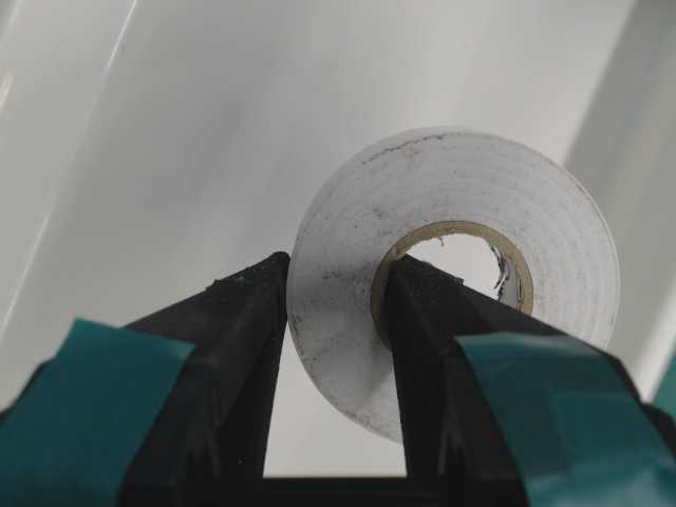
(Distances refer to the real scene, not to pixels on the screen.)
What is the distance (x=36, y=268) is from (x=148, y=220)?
0.042m

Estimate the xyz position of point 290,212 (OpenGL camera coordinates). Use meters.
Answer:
(-0.013, 0.013, -0.237)

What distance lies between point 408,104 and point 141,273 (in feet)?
0.365

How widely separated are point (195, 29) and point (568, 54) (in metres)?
0.131

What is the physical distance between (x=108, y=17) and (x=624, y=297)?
19.4cm

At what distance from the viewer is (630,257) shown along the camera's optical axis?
223 mm

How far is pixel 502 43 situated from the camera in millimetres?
236

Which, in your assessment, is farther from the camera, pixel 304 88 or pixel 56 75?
pixel 304 88

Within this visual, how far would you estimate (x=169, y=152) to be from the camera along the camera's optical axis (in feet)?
0.767

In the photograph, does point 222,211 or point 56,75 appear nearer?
point 56,75

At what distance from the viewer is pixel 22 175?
21.5cm

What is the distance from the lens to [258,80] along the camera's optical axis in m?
0.234

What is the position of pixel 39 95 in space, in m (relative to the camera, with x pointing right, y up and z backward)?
(-0.090, 0.048, -0.209)

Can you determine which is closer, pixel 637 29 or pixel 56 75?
pixel 56 75

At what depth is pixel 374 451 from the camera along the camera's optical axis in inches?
9.57

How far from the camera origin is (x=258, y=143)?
9.25 inches

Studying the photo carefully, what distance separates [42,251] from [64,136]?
0.134 ft

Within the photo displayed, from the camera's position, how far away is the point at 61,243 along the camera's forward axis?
23.4 cm

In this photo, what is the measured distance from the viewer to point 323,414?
0.241 m

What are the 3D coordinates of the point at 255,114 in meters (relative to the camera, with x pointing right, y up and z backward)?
(-0.026, 0.047, -0.234)
